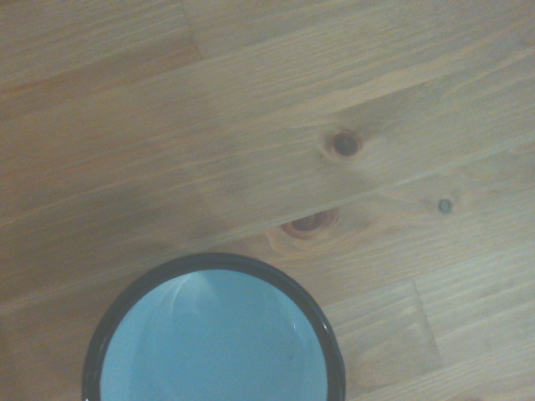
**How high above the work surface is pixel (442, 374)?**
0.0cm.

